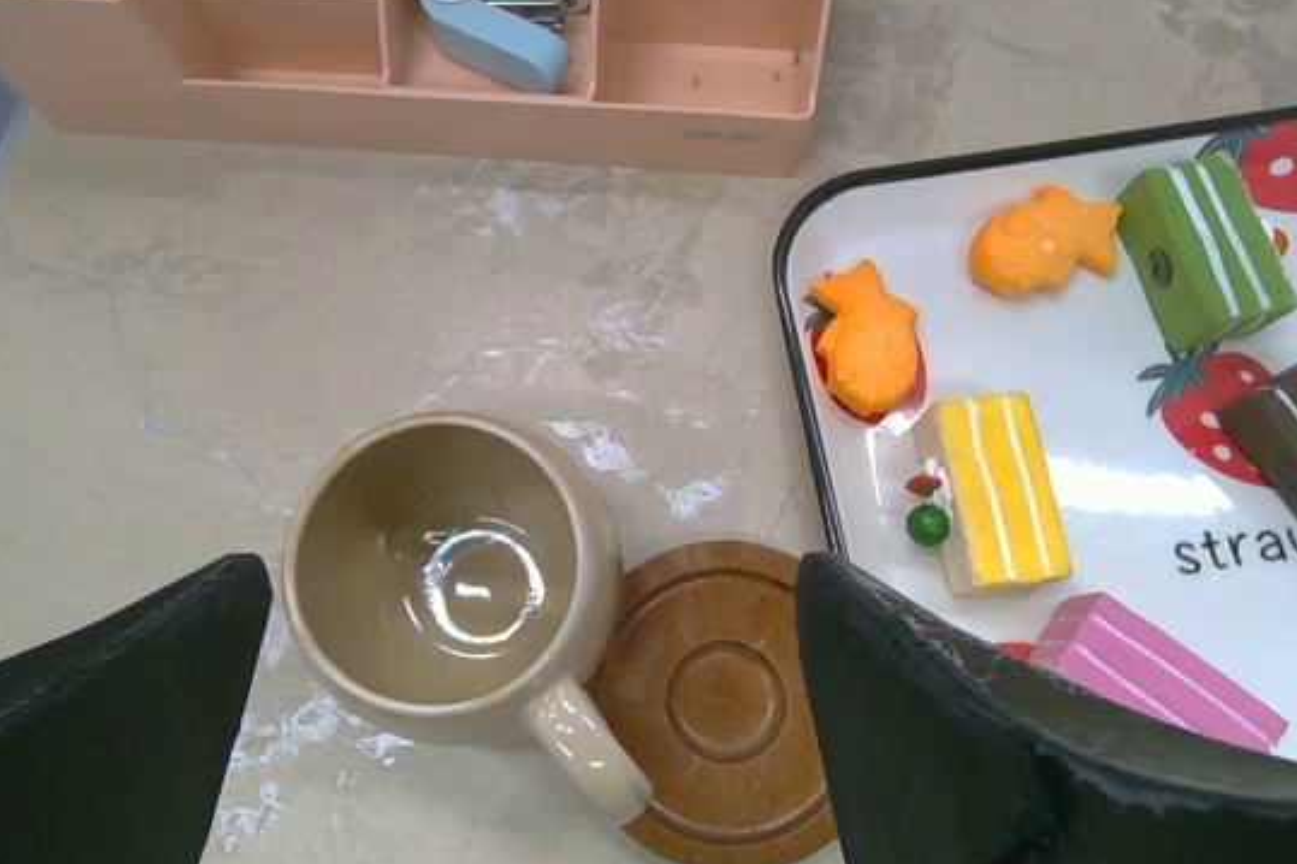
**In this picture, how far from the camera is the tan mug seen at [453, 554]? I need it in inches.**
About 13.2 inches

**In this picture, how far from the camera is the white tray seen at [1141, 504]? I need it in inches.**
About 13.2 inches

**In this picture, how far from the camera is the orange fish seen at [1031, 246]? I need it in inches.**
About 13.7 inches

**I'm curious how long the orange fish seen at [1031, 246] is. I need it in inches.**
About 2.3 inches

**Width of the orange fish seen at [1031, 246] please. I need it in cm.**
About 3.5 centimeters

